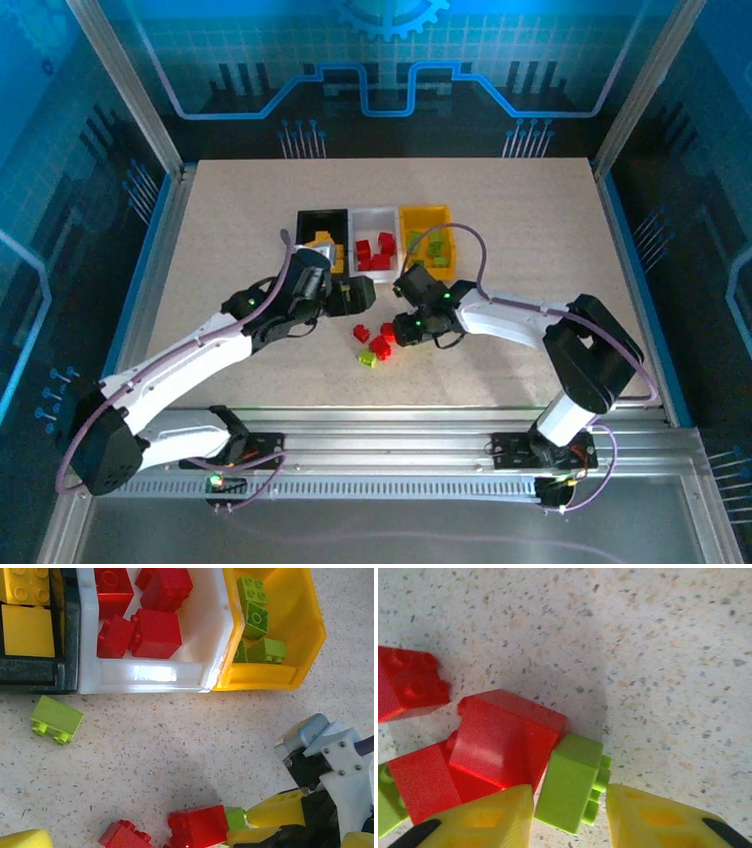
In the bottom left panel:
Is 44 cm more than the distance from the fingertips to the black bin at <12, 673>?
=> yes
